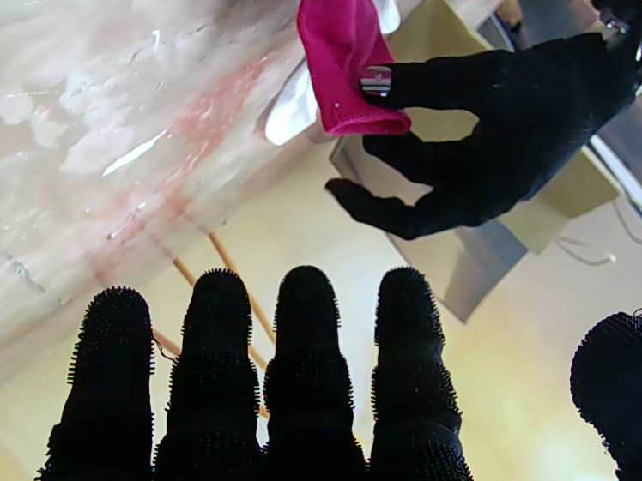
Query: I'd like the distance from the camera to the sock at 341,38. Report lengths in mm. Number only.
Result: 228
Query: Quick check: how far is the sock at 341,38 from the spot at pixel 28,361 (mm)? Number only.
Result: 489
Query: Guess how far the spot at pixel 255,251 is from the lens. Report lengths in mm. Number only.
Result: 706
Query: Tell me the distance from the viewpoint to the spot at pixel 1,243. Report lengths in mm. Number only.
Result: 244
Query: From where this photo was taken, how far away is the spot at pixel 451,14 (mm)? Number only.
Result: 451
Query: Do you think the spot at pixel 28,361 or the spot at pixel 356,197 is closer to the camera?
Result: spot at pixel 356,197
